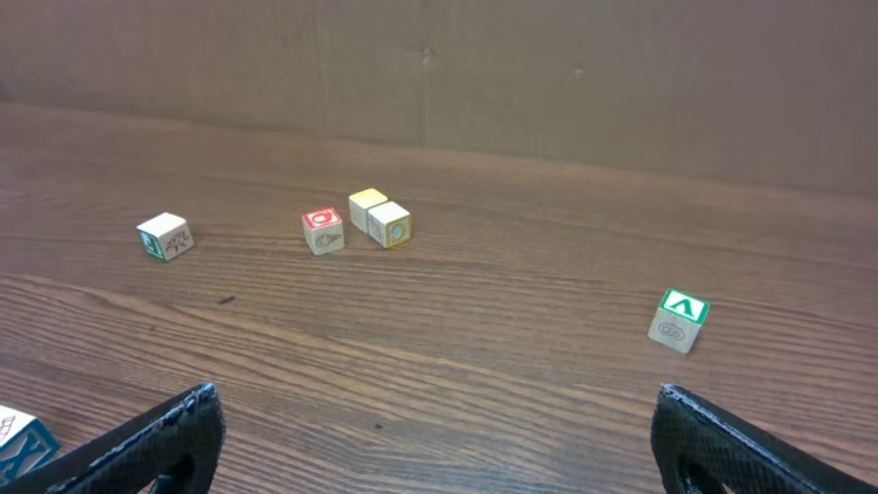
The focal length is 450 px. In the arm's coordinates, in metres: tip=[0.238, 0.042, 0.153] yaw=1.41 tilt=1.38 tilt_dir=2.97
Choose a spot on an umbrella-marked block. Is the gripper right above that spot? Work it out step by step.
Umbrella-marked block: at (681, 313)
Where the gripper would land: below the picture
Gap right in the picture ~ 0.174 m
Gap up in the picture ~ 0.167 m
Picture right, in the arm's axes = (cos(yaw), sin(yaw)) = (cos(1.41), sin(1.41)) = (0.160, 0.987)
Picture up, in the arm's axes = (-sin(yaw), cos(yaw)) = (-0.987, 0.160)
Move = gap right * picture right + gap up * picture up = 0.174 * (0.160, 0.987) + 0.167 * (-0.987, 0.160) = (-0.137, 0.198) m
New position = tip + move = (0.238, 0.042) + (-0.137, 0.198) = (0.101, 0.240) m
Distance to move = sqrt((-0.137)**2 + 0.198**2) = 0.241 m
Lined up (within 0.02 m)? 0.241 >= 0.02, so no
